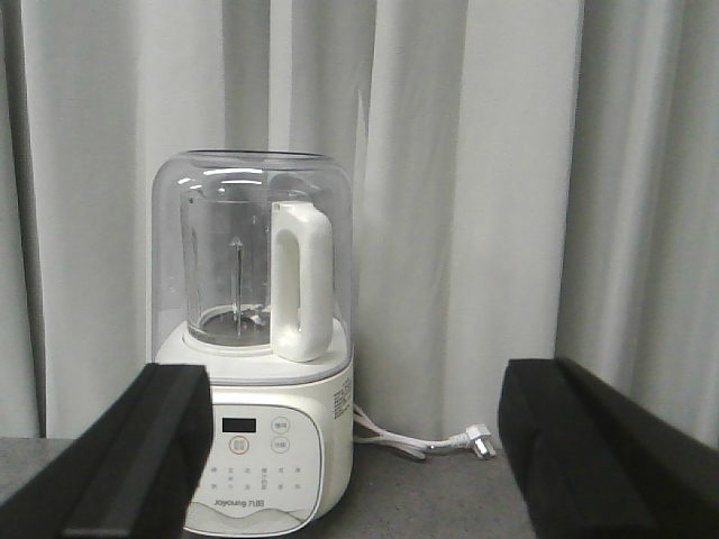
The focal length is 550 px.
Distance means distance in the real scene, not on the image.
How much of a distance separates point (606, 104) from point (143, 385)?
667 millimetres

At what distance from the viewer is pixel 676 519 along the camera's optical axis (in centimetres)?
6.8

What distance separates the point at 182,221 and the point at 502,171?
1.209 feet

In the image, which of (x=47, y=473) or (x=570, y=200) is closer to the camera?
(x=47, y=473)

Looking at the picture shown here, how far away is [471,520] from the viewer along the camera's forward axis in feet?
1.889

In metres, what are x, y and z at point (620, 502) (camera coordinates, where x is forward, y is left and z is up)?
(0.072, -0.033, -0.032)

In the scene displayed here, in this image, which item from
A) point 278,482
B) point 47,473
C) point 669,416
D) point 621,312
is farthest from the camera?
point 669,416

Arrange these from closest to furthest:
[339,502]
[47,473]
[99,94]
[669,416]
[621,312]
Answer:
[47,473] < [339,502] < [99,94] < [621,312] < [669,416]

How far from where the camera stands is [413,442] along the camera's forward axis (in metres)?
0.675

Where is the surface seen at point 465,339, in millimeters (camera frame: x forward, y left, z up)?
(699, -132, -111)

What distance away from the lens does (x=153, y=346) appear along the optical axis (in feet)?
1.806

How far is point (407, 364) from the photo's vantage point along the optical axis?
2.280ft

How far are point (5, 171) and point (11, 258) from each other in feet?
0.337

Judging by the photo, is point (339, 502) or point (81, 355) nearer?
point (339, 502)

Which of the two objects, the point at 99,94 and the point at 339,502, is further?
the point at 99,94

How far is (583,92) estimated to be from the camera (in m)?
0.654

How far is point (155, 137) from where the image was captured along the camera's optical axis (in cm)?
63.5

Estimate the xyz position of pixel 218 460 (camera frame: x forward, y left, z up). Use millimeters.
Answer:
(499, 126, -187)

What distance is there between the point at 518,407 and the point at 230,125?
1.937 ft

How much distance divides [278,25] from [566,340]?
511mm

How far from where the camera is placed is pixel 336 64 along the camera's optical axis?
0.645 metres

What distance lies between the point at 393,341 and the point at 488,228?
0.593 ft

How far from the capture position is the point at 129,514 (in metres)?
0.068
